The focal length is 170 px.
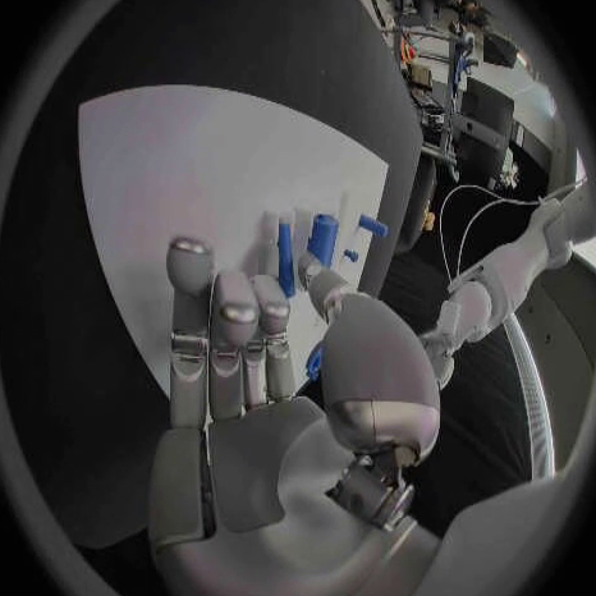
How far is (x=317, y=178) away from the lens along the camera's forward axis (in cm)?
15.2

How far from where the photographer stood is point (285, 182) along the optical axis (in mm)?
129

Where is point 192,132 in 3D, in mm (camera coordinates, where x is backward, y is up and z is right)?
(-67, 73, -57)

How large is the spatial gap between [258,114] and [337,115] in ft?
0.311

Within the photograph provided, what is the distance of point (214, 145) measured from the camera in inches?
3.12

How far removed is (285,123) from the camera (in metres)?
0.104

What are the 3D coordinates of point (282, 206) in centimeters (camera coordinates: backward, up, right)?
(-13.8, 6.2, -1.3)

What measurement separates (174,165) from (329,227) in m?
0.122

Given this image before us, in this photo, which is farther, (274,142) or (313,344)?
(313,344)

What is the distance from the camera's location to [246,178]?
104mm

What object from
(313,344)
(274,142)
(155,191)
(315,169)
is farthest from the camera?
(313,344)

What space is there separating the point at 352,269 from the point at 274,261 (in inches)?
7.65

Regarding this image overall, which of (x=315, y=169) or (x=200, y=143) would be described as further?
(x=315, y=169)

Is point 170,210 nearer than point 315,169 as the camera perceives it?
Yes

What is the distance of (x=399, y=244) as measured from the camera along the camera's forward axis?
1.239m

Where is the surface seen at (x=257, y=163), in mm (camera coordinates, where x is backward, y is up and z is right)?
(-105, 75, -28)

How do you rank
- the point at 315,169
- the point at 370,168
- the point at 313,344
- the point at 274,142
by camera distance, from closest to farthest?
1. the point at 274,142
2. the point at 315,169
3. the point at 370,168
4. the point at 313,344

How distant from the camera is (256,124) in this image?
0.295ft

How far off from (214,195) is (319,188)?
4.14 inches

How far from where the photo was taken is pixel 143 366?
97 millimetres

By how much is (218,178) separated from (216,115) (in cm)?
3.1

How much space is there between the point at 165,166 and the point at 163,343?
0.318 feet

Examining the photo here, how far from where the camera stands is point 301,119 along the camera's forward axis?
0.110m
